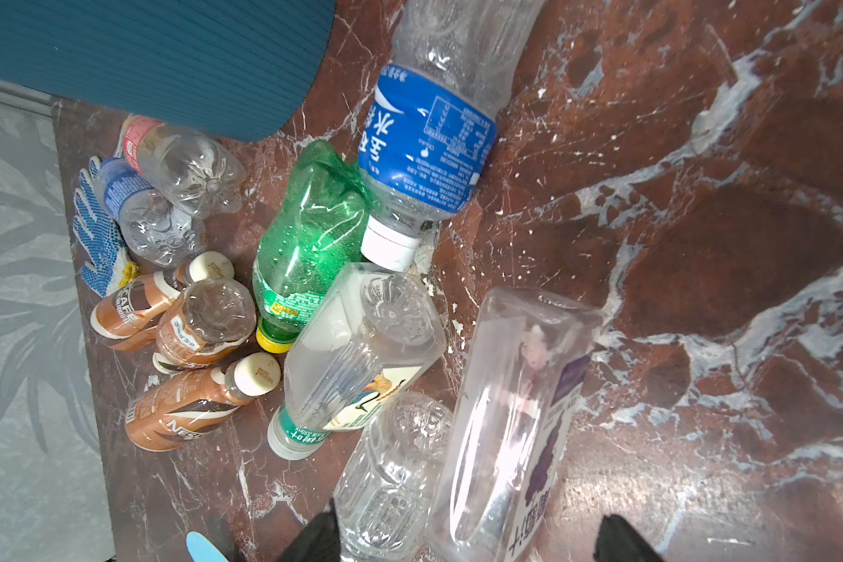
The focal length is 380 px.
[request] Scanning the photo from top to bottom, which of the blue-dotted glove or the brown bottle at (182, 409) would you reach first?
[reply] the blue-dotted glove
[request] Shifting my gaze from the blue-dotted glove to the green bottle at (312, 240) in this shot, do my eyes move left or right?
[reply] right
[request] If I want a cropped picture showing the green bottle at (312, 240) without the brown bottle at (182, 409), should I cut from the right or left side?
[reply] left
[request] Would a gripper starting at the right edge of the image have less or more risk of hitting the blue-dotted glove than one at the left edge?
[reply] less
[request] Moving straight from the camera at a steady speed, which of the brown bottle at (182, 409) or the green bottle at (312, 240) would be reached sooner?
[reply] the green bottle
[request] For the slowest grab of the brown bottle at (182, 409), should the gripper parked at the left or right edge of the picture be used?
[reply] right
